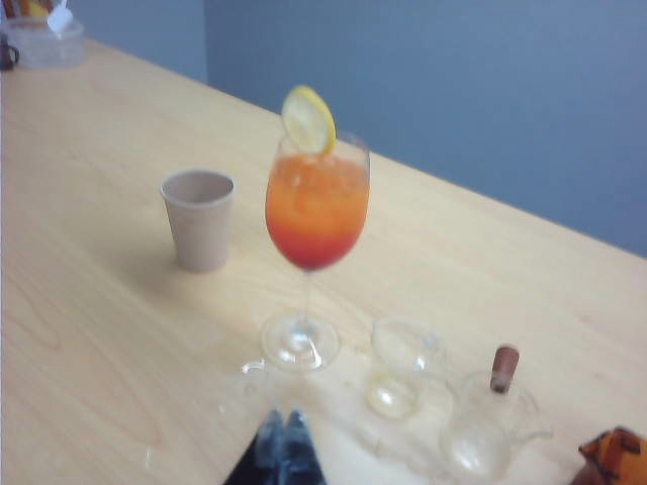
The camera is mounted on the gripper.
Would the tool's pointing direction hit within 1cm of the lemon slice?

No.

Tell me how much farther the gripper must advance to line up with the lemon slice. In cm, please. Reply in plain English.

The lemon slice: 26.9cm.

